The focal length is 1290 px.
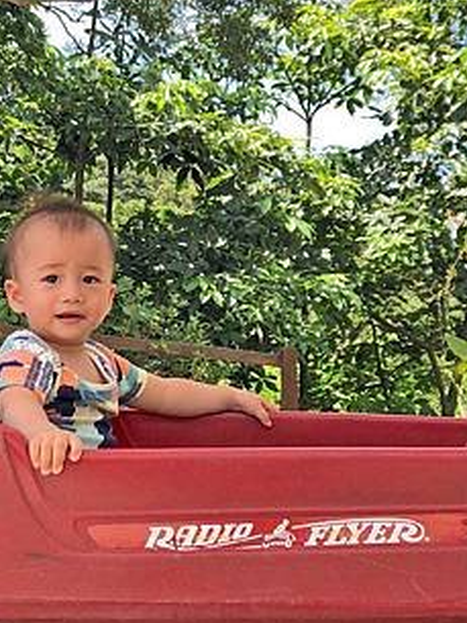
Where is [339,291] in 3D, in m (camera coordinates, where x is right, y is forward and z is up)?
(0.55, 6.78, 0.11)

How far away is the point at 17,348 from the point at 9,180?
4918 mm

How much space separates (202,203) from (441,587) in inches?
210

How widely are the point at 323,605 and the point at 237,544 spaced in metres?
0.13

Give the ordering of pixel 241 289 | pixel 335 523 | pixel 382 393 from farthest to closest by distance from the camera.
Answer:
pixel 382 393 > pixel 241 289 > pixel 335 523

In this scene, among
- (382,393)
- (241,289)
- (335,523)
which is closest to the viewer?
(335,523)

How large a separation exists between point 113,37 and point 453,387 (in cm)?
277

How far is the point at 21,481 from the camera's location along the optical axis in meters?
1.68

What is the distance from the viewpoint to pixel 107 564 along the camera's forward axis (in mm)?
1668

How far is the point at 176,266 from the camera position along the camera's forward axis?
6588 mm

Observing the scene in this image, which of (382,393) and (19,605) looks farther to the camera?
(382,393)

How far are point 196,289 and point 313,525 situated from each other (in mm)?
4839

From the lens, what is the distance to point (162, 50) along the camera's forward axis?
717 cm

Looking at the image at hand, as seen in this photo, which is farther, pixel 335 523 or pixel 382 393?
pixel 382 393

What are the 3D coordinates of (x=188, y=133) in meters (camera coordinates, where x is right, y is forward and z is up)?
(-0.24, 6.81, 0.94)

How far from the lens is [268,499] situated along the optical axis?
5.47 feet

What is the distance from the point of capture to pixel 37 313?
2011 mm

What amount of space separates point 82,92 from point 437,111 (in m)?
2.02

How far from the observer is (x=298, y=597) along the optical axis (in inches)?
65.5

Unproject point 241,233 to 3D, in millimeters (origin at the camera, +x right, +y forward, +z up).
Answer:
(43, 6818, 410)

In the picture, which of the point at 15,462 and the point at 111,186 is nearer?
the point at 15,462

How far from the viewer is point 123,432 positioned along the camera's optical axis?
7.38 ft

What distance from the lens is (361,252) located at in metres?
7.20
